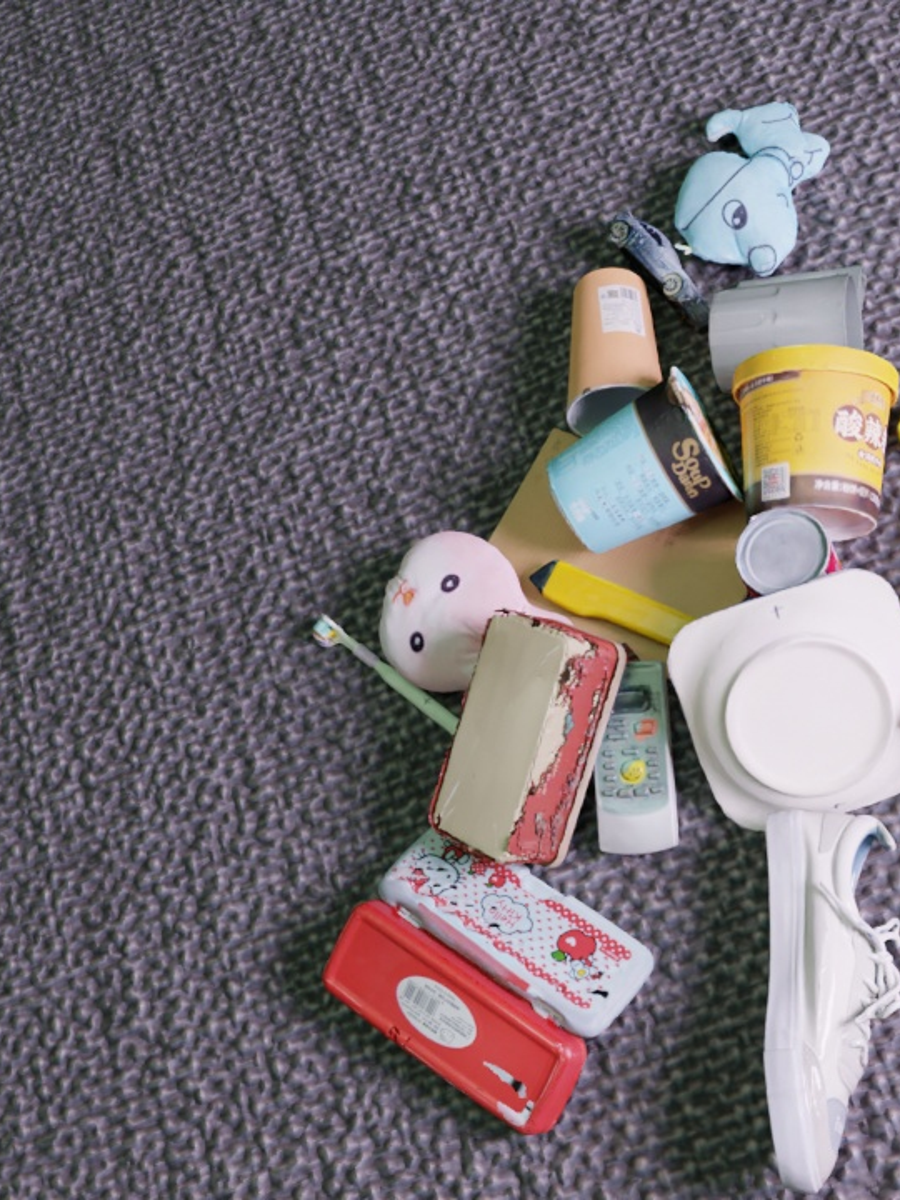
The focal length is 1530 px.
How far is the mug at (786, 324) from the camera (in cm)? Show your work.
Opposite edges: (709, 344), (863, 295)
Actual size ≈ 12.3 cm
Size in pixels = √((863 − 709)² + (344 − 295)²) = 162 px
Depth = focal length × actual size ÷ size in pixels = 1530 × 12.3 ÷ 162 = 116.2 cm
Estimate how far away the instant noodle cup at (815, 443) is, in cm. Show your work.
Opposite edges: (835, 345), (835, 542)
Actual size ≈ 14.1 cm
Size in pixels = 542 − 345 = 197 px
Depth = focal length × actual size ÷ size in pixels = 1530 × 14.1 ÷ 197 = 109.5 cm
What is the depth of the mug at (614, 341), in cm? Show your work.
Opposite edges: (600, 268), (591, 430)
Actual size ≈ 12.6 cm
Size in pixels = √((600 − 591)² + (430 − 268)²) = 162 px
Depth = focal length × actual size ÷ size in pixels = 1530 × 12.6 ÷ 162 = 119.0 cm
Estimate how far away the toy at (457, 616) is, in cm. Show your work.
Opposite edges: (391, 666), (508, 558)
Actual size ≈ 11.9 cm
Size in pixels = √((508 − 391)² + (666 − 558)²) = 159 px
Depth = focal length × actual size ÷ size in pixels = 1530 × 11.9 ÷ 159 = 114.5 cm
